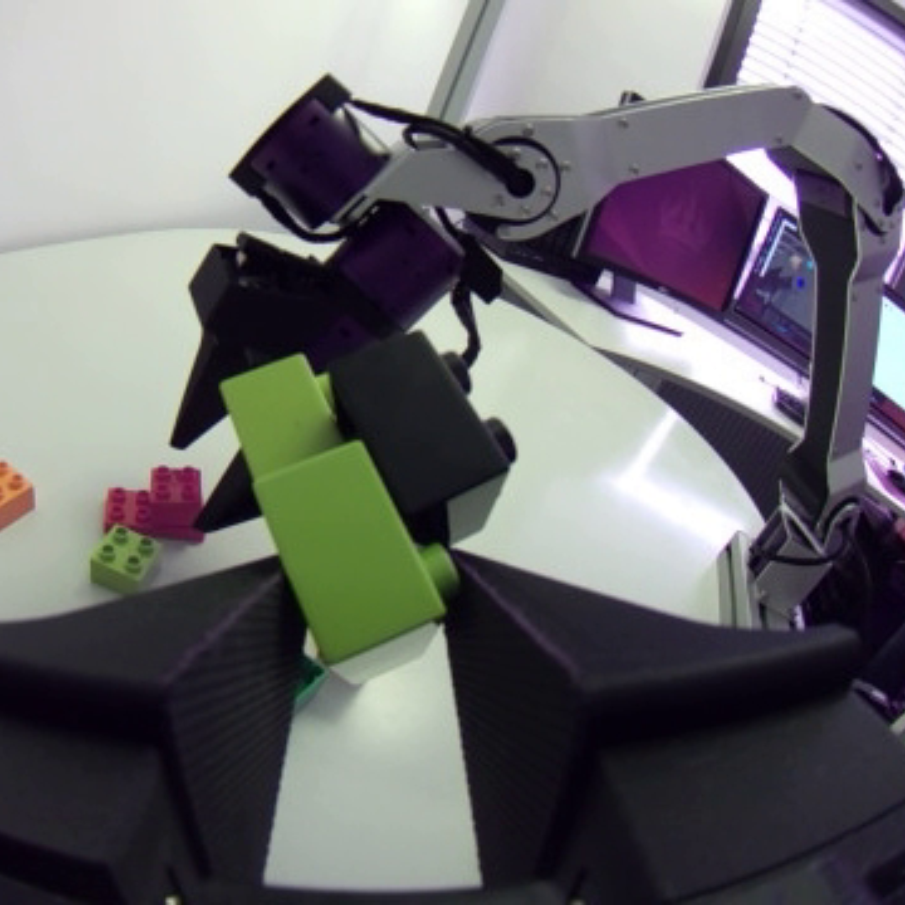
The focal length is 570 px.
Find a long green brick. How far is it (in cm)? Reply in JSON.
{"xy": [275, 398], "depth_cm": 12.0}
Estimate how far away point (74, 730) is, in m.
0.039
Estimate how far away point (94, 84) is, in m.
0.585
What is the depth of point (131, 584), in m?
0.273
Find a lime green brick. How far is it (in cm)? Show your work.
Location: (363, 579)
Edges: (321, 453), (395, 634)
Span in the image = √((395 − 321)² + (634 − 453)²) = 196 px
True span ≈ 3.2 cm
Depth = focal length × true span / span in the image = 570 × 3.2 / 196 = 9.3 cm
